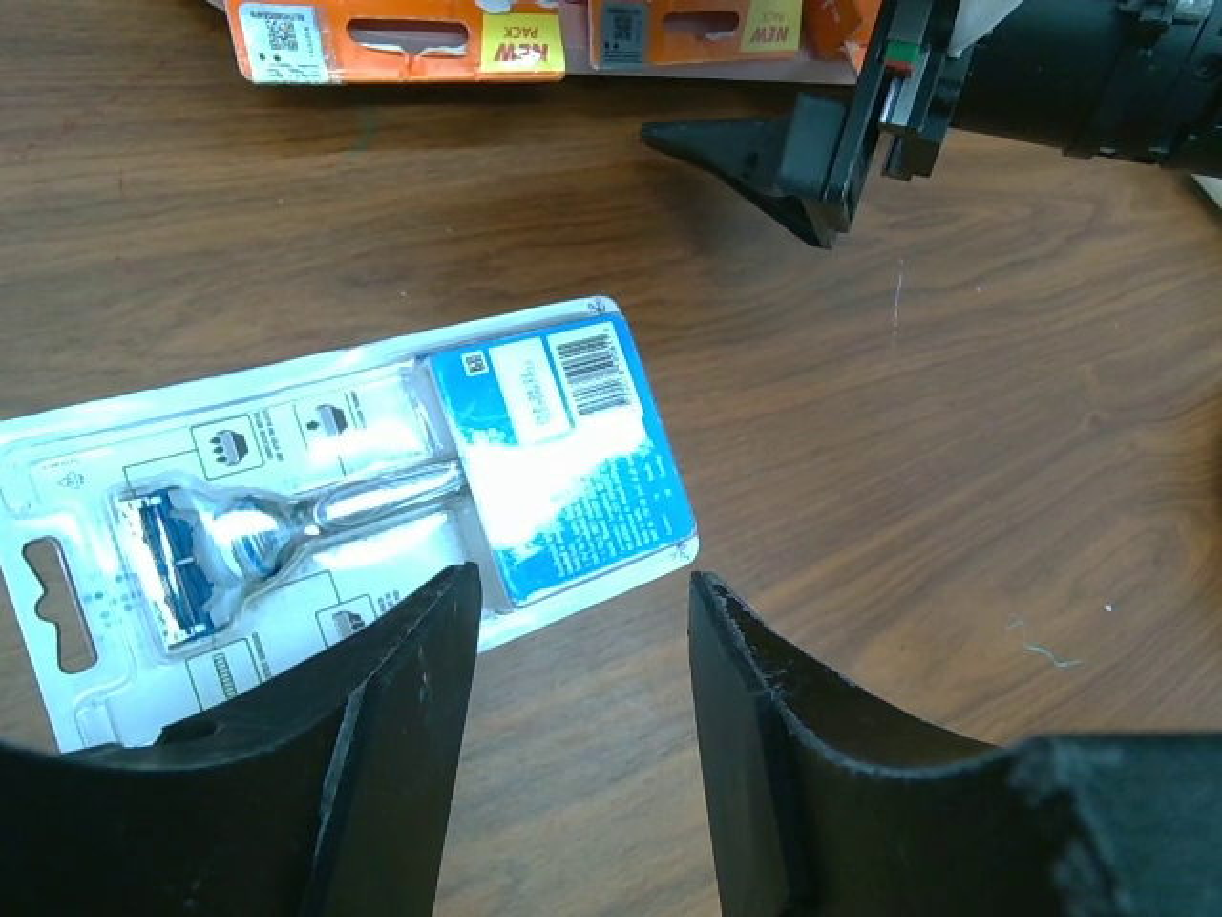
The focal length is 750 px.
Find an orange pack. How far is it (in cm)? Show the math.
Pixel: (329, 39)
Opposite edges: (235, 42), (562, 42)
Span in pixels = 562 - 235 = 327 px
True span ≈ 9.6 cm
Distance from the camera = focal length · true span / span in pixels = 750 · 9.6 / 327 = 22.0 cm
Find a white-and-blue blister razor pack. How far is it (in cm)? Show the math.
Pixel: (239, 516)
Opposite edges: (12, 600), (660, 420)
Span in pixels = √((660 - 12)² + (600 - 420)²) = 673 px
True span ≈ 18.8 cm
Distance from the camera = focal length · true span / span in pixels = 750 · 18.8 / 673 = 21.0 cm
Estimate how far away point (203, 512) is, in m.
0.199
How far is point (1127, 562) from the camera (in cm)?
39.2
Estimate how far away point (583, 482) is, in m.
0.239
